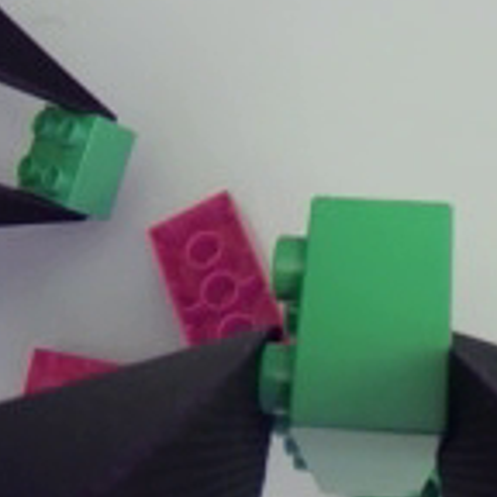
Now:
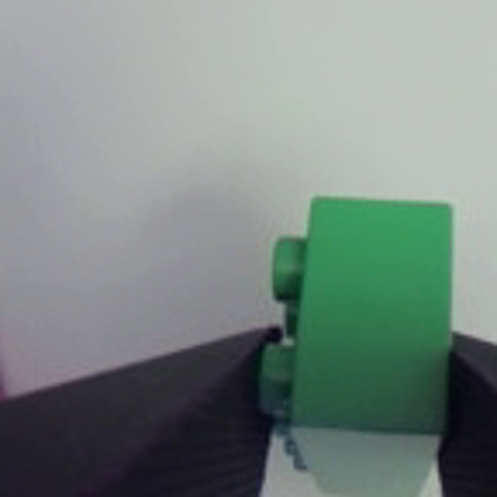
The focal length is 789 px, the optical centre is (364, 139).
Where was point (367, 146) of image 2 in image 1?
[496, 74]
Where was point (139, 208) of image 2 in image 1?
[347, 128]
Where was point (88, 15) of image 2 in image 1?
[289, 10]
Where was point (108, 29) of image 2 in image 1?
[306, 18]
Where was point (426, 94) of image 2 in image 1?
out of view
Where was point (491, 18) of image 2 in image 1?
out of view
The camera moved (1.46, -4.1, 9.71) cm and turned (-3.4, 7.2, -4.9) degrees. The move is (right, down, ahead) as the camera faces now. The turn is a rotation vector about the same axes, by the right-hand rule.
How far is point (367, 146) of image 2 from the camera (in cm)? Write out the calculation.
In image 1: (496, 74)
Lens distortion: small
Without the rotation = (496, 74) rotated by (3.4, -7.2, 4.9) degrees = (403, 35)
Shift in y = 35 − 146 = -111 px
Pixels from centre = 35 − 139 = -104 px
Depth = (focal length × move down − pixels from centre × move ahead) / shift = (789 × (-4.1) − (-104) × 9.71) / (-111) = (-3234.9 − (-1009.84)) / (-111) = -2225.06 / (-111) = 20.0 cm
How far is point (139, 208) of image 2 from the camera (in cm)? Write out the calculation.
In image 1: (347, 128)
Lens distortion: too large to triangulate
Depth by eye ≈ 19.2 cm
